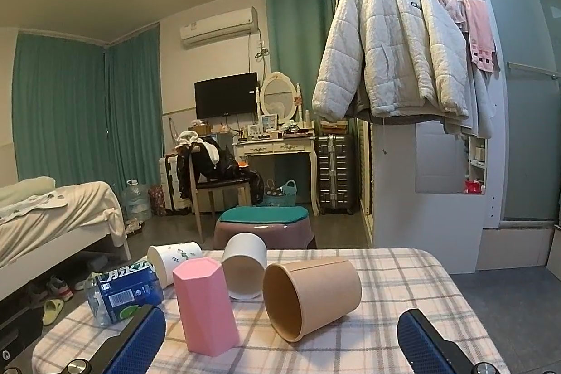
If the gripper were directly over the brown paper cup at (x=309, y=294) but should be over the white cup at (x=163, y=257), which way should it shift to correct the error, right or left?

left

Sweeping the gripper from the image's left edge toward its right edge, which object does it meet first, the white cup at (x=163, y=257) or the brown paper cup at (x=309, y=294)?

the white cup

